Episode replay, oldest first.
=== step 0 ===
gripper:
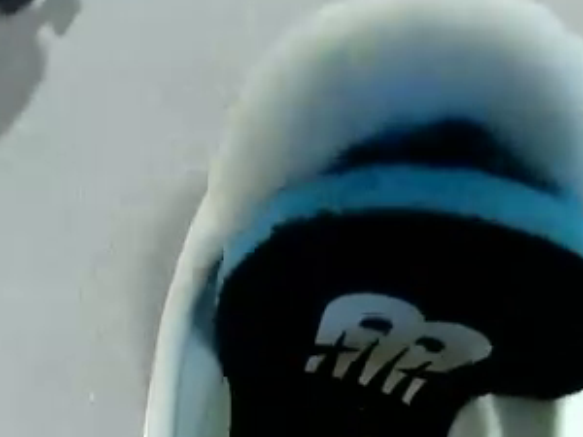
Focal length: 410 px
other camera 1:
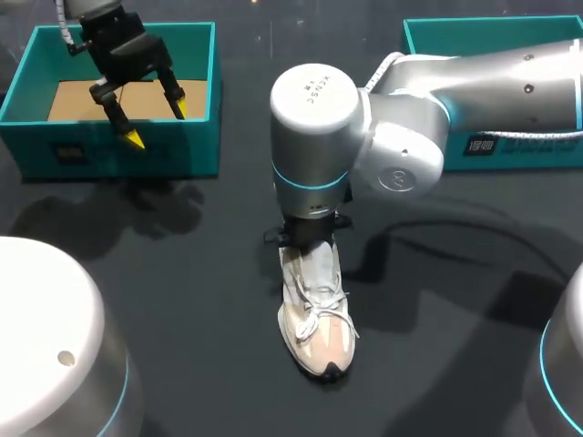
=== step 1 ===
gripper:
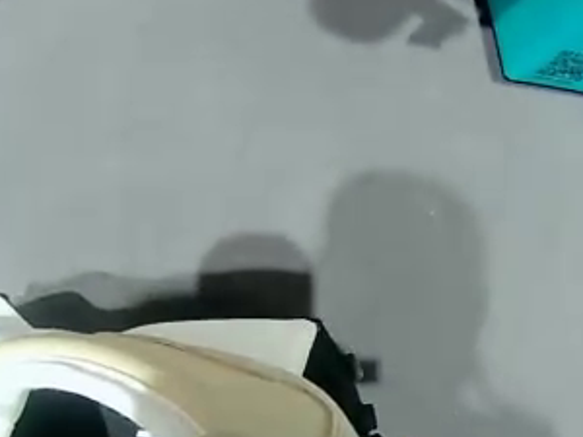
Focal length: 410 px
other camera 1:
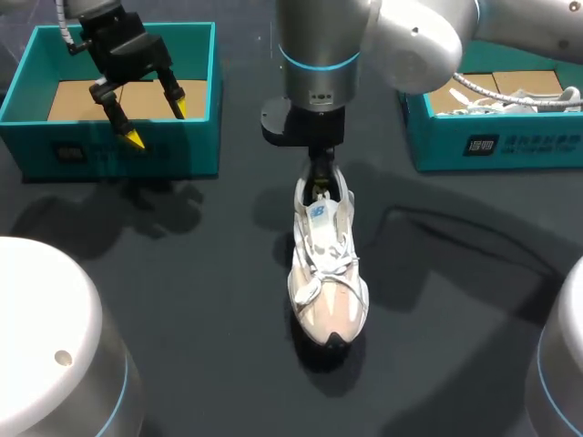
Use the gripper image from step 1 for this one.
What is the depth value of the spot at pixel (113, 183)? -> 26.5 cm
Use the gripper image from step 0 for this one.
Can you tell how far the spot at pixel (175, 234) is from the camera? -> 15.3 cm
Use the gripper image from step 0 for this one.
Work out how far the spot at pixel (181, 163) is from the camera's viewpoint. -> 16.0 cm
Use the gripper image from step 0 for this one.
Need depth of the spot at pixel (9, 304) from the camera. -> 15.9 cm
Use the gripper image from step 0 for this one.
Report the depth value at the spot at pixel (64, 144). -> 17.3 cm
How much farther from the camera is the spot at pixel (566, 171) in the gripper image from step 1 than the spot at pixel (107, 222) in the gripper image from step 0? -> 9.9 cm
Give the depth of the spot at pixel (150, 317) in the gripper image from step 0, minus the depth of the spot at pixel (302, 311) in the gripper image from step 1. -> -10.3 cm
